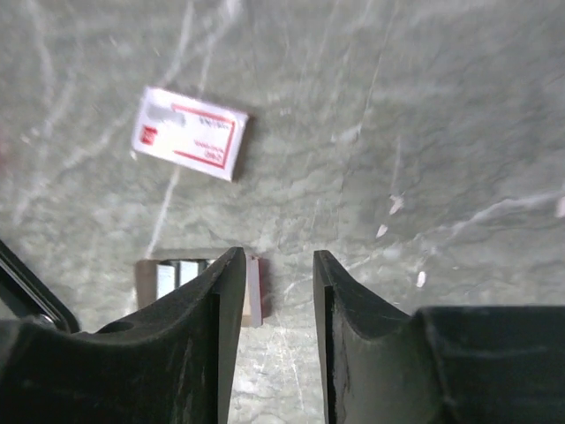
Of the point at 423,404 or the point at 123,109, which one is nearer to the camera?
the point at 423,404

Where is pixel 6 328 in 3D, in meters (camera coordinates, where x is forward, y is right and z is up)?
(0.035, -0.025, -0.010)

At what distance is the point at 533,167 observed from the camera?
0.581ft

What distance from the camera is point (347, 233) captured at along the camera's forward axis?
0.677ft

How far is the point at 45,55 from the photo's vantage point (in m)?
0.266

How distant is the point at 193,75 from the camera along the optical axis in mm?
231

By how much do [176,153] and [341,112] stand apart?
9.7cm

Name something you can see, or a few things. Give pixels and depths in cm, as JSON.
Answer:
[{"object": "tray", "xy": [10, 262], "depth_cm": 27.6}]

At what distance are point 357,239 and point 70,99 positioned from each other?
21.2 cm

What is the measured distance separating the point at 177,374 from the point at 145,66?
220 millimetres

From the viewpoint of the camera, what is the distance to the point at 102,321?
26.1 cm

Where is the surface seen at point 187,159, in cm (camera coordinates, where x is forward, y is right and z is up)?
(22.2, -5.5, 3.0)

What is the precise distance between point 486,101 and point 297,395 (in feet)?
0.614

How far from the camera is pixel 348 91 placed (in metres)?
0.203

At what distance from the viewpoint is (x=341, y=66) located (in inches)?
8.00

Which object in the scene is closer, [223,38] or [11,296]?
[223,38]

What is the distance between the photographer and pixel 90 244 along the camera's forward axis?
261 mm
